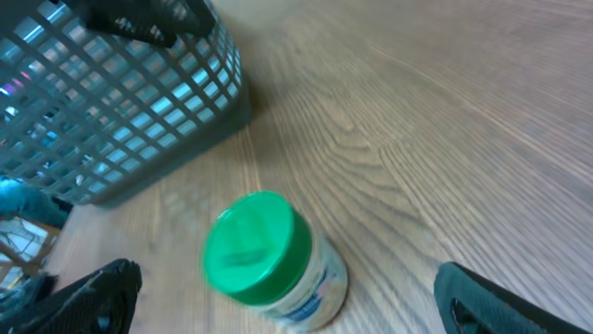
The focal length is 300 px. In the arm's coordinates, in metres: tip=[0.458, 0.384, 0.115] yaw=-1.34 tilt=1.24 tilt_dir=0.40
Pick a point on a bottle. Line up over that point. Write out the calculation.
Bottle: pixel (272, 263)
Where the gripper would land: below the image
Offset right in the image: about -0.036 m
Offset up in the image: about 0.033 m
Image right, in the arm's axes = (cos(yaw), sin(yaw)) = (cos(-1.34), sin(-1.34)) = (0.229, -0.973)
Image up, in the arm's axes = (-sin(yaw), cos(yaw)) = (0.973, 0.229)
Move = offset right * image right + offset up * image up = -0.036 * (0.229, -0.973) + 0.033 * (0.973, 0.229) = (0.024, 0.043) m
New position = tip + move = (0.458, 0.384) + (0.024, 0.043) = (0.482, 0.427) m
Length of the move = sqrt(0.024^2 + 0.043^2) = 0.049 m
Already lined up (within 0.02 m)? 0.049 >= 0.02, so no
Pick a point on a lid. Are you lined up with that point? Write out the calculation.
Lid: pixel (256, 253)
Where the gripper would land: below the image
Offset right in the image: about -0.048 m
Offset up in the image: about 0.041 m
Image right, in the arm's axes = (cos(yaw), sin(yaw)) = (cos(-1.34), sin(-1.34)) = (0.229, -0.973)
Image up, in the arm's axes = (-sin(yaw), cos(yaw)) = (0.973, 0.229)
Move = offset right * image right + offset up * image up = -0.048 * (0.229, -0.973) + 0.041 * (0.973, 0.229) = (0.029, 0.056) m
New position = tip + move = (0.458, 0.384) + (0.029, 0.056) = (0.487, 0.440) m
Length of the move = sqrt(0.029^2 + 0.056^2) = 0.063 m
Lined up (within 0.02 m)? 0.063 >= 0.02, so no
